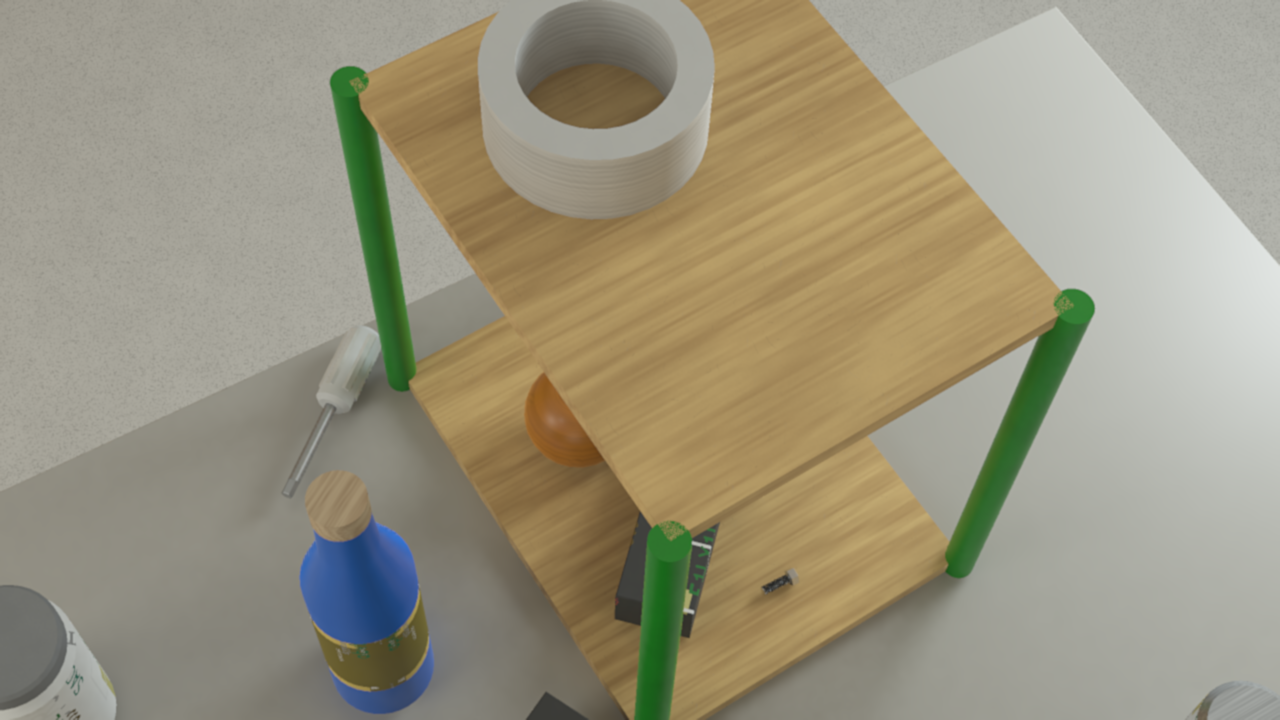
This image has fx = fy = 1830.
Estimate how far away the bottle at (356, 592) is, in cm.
93.1
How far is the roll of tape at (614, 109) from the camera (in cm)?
83.9
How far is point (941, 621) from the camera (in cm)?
109.7
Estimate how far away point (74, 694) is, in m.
0.98
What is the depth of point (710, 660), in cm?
106.9
